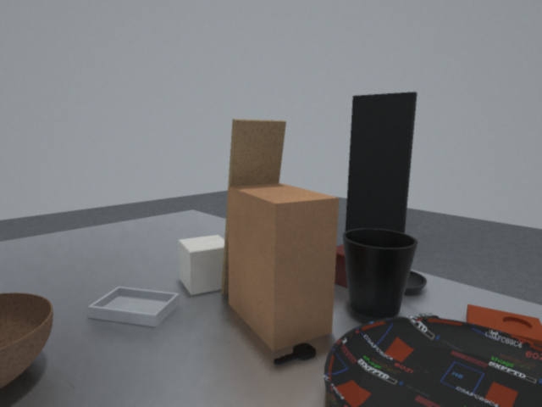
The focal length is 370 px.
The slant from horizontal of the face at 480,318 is 0 deg.
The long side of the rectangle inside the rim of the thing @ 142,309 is 7.2 cm.
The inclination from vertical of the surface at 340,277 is 0 deg.
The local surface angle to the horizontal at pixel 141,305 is 0 deg.
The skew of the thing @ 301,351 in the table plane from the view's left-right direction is 31 deg.
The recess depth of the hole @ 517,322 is 0.5 cm.
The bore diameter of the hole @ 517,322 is 2.5 cm.
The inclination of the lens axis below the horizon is 11 deg.
